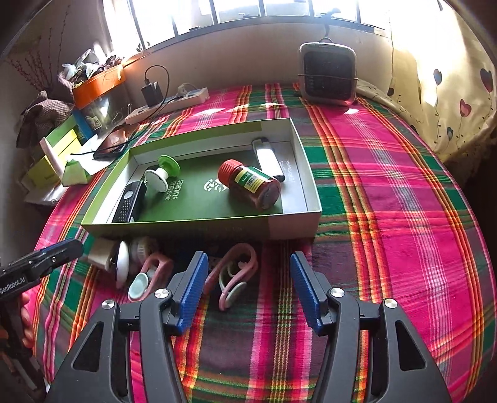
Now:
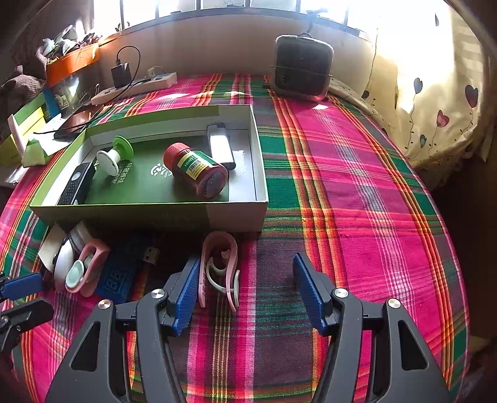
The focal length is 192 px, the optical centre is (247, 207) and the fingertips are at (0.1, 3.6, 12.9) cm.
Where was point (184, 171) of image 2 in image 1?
[243, 186]
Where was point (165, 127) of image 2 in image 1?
[209, 144]
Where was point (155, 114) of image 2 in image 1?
[198, 132]
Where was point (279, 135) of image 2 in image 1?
[319, 144]
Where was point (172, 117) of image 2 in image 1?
[215, 134]
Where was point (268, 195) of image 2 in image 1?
[320, 204]
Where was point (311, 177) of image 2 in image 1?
[352, 183]
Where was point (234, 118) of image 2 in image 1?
[276, 131]
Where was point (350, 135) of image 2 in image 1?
[383, 137]
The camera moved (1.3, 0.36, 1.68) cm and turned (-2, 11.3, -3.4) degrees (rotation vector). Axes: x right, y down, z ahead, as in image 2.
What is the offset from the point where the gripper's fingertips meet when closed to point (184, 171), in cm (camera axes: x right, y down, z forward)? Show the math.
In image 1: (243, 186)
Lens distortion: too large to triangulate
Estimated depth: about 14.0 cm
Right of the camera: about -4.8 cm
Down from the camera: about -2.8 cm
Offset = (right, down, depth) - fingertips = (-4.8, -2.8, 14.0) - (0.1, 3.6, 12.9) = (-4.9, -6.4, 1.1) cm
If I closed now, would that point be between the fingertips? no
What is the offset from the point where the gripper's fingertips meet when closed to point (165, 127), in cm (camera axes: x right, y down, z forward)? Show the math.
In image 1: (209, 144)
Lens distortion: too large to triangulate
Estimated depth: about 21.0 cm
Right of the camera: about -10.4 cm
Down from the camera: about -10.1 cm
Offset = (right, down, depth) - fingertips = (-10.4, -10.1, 21.0) - (0.1, 3.6, 12.9) = (-10.5, -13.7, 8.1) cm
If I closed now, would that point be between the fingertips? no
